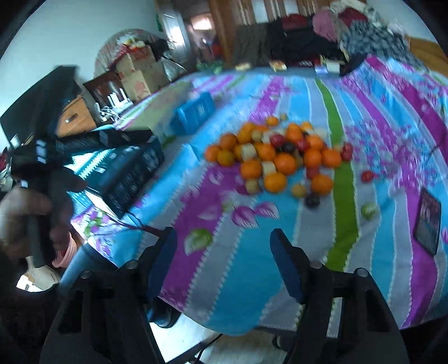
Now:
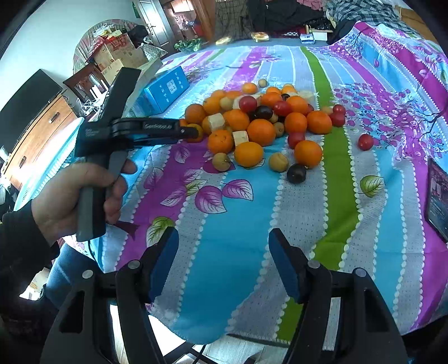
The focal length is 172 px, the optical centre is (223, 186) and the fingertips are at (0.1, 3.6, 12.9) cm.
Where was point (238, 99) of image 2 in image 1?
[267, 134]
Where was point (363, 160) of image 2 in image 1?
[364, 190]
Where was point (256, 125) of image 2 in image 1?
[282, 158]
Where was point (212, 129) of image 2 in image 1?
[245, 158]
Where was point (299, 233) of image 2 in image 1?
[313, 245]
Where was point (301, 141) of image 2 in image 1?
[317, 174]
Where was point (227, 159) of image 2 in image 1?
[258, 185]
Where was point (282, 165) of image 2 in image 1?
[302, 193]
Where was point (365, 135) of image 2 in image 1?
[367, 169]
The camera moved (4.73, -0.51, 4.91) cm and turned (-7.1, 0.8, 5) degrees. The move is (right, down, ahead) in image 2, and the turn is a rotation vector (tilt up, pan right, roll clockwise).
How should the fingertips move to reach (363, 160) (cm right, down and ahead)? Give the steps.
Match in image 1: (364, 190)
Lens distortion: too large to triangulate
Depth by eye ≈ 18.7 cm
Right of the camera ≈ 20.3 cm
Down from the camera ≈ -3.8 cm
From the fingertips = (right, down, depth) - fingertips = (20.3, -3.8, 18.7) - (0.1, 3.6, 12.9) = (20.2, -7.4, 5.8) cm
Between the fingers? no
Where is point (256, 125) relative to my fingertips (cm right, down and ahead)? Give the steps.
Match in image 1: (282, 158)
Lens distortion: too large to triangulate
Depth by eye ≈ 23.6 cm
Right of the camera ≈ 4.8 cm
Down from the camera ≈ -8.9 cm
From the fingertips = (right, down, depth) - fingertips = (4.8, -8.9, 23.6) - (0.1, 3.6, 12.9) = (4.7, -12.5, 10.7) cm
Between the fingers? no
